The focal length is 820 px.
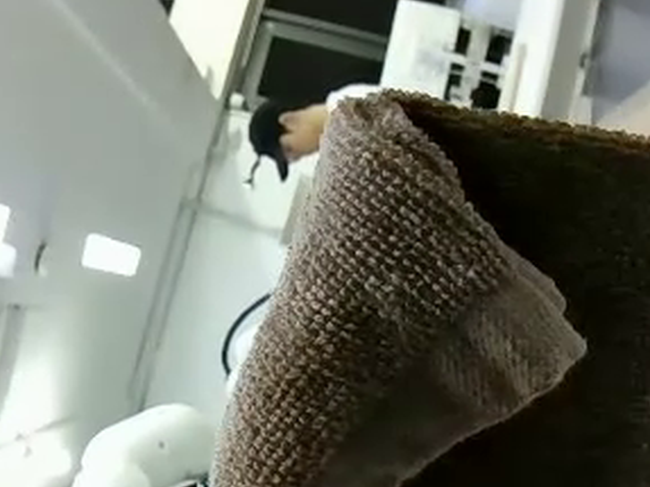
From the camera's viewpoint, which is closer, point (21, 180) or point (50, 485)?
point (21, 180)

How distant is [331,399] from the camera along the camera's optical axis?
113mm

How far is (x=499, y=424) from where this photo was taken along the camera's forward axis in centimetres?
13.0

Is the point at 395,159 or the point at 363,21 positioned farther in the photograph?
the point at 363,21

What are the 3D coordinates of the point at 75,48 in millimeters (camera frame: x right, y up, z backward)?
(-1044, 844, -3365)

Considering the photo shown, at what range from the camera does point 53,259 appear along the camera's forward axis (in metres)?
3.65

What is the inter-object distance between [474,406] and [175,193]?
5.25 metres

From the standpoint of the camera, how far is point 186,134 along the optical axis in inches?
204.67

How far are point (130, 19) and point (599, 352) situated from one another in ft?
13.14

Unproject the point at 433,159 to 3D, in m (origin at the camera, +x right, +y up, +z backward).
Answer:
(0.015, 0.012, -0.114)

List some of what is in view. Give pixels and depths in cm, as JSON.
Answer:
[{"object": "cloth", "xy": [488, 392], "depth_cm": 11.7}]

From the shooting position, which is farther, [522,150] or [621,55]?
[621,55]

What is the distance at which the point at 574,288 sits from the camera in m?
0.13

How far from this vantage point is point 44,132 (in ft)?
10.79

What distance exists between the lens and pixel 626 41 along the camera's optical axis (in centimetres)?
360.0

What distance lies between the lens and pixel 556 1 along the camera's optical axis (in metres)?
1.76

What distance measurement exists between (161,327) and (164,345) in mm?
124

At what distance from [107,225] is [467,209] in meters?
4.30
